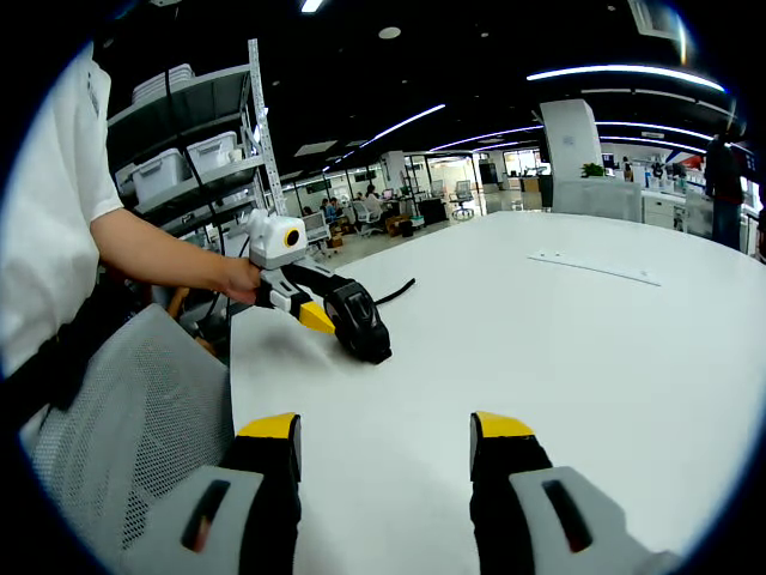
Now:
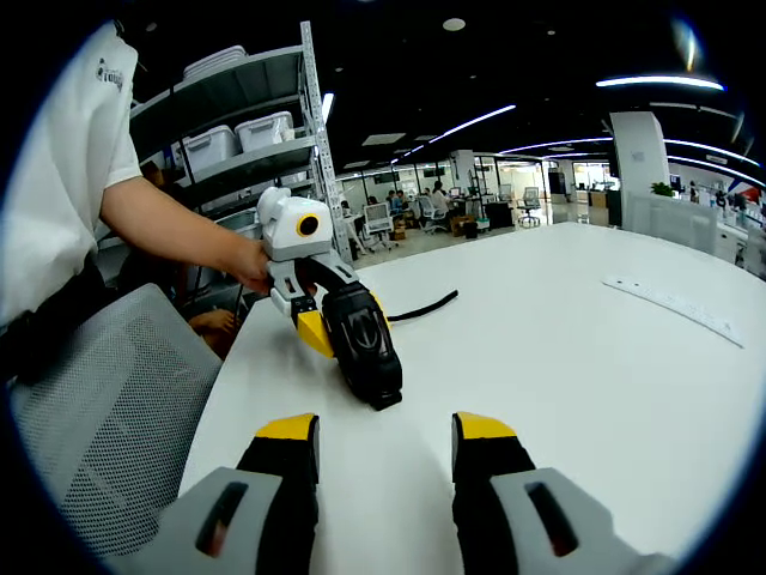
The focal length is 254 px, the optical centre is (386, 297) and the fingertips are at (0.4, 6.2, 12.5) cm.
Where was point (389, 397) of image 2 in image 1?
[383, 353]
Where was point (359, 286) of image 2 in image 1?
[342, 278]
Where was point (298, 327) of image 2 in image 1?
[301, 317]
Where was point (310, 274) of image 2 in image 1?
[294, 278]
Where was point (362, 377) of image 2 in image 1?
[362, 343]
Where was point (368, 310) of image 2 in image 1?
[361, 294]
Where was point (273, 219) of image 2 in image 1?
[261, 236]
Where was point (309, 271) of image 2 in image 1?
[292, 275]
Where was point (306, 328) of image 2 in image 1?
[311, 315]
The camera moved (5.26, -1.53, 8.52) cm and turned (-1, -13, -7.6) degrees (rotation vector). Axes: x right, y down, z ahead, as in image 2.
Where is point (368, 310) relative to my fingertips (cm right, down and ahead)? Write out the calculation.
Match in image 1: (361, 294)
Lens distortion: small
Corrected for the turn = (361, 294) rotated by (1, 13, 7.6) degrees = (420, 290)
Disparity in x = 420 − 368 = 52 px
Pixels from centre = 420 − 386 = 34 px
Depth = (focal length × move right − pixels from centre × move ahead) / disparity = (254 × 5.26 − 34 × 8.52) / 52 = (1336.04 − 289.68) / 52 = 1046.36 / 52 = 20.1 cm
Right of the camera = (x − centre x) × depth / focal length = (368 − 386) × 20.1 / 254 = -1.4 cm
Down from the camera = (y − centre y) × depth / focal length = (310 − 297) × 20.1 / 254 = 1.0 cm
Offset = (right, down, depth) − fingertips = (-1.4, 1.0, 20.1) − (0.4, 6.2, 12.5) = (-1.8, -5.2, 7.6) cm
Would the fingertips close on that exact spot? no
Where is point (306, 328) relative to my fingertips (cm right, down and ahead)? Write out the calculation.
Match in image 1: (311, 315)
Lens distortion: small
Corrected for the turn = (311, 315) rotated by (1, 13, 7.6) degrees = (369, 304)
Disparity in x = 369 − 306 = 63 px
Pixels from centre = 369 − 386 = -17 px
Depth = (focal length × move right − pixels from centre × move ahead) / disparity = (254 × 5.26 − (-17) × 8.52) / 63 = (1336.04 − (-144.84)) / 63 = 1480.88 / 63 = 23.5 cm
Right of the camera ≈ -7.7 cm
Down from the camera ≈ 3.0 cm
Offset = (right, down, depth) − fingertips = (-7.7, 3.0, 23.5) − (0.4, 6.2, 12.5) = (-8.1, -3.2, 11.0) cm
Would the fingertips close on that exact spot? no
